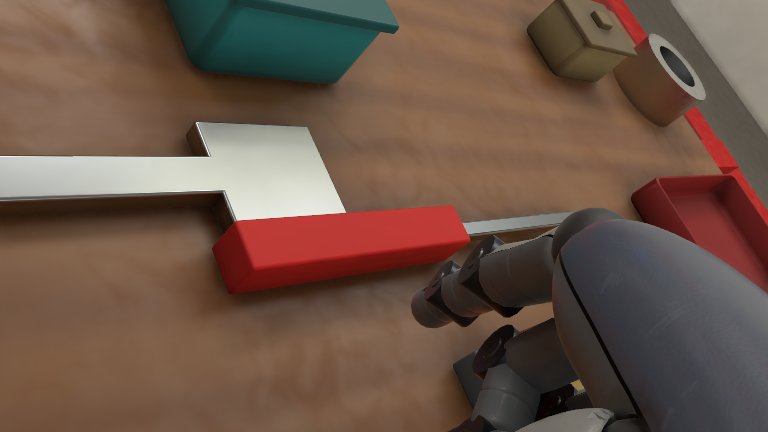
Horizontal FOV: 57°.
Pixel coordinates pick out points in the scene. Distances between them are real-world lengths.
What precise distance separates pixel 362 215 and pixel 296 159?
0.05 m

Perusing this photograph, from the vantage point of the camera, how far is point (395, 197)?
0.48 m

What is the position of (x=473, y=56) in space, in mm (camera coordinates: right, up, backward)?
(84, 150, -670)

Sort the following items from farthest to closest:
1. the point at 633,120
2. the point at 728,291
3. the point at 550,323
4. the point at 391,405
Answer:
1. the point at 633,120
2. the point at 391,405
3. the point at 550,323
4. the point at 728,291

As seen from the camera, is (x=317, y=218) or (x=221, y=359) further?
(x=317, y=218)

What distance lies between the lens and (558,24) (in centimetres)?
75.1

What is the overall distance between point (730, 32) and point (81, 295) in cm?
557.6

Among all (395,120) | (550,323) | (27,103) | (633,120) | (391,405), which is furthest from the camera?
(633,120)

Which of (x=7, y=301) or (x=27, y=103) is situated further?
(x=27, y=103)

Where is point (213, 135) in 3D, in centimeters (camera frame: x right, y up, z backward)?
(-9.3, 4.4, -38.8)

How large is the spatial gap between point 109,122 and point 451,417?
245 mm

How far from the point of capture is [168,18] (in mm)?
438

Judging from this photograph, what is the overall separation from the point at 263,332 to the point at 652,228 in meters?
0.26

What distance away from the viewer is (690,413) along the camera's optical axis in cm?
8.7

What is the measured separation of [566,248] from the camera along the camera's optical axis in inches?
5.23

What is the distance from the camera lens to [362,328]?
1.306 ft

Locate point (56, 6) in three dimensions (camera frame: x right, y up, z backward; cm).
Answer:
(-17.9, 11.4, -38.8)

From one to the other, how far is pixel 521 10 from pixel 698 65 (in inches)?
179.39

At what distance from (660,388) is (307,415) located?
0.27 metres

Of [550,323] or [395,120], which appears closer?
[550,323]

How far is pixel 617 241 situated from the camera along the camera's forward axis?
12.3 centimetres

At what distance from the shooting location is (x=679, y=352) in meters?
0.10

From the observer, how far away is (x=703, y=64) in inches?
194.31
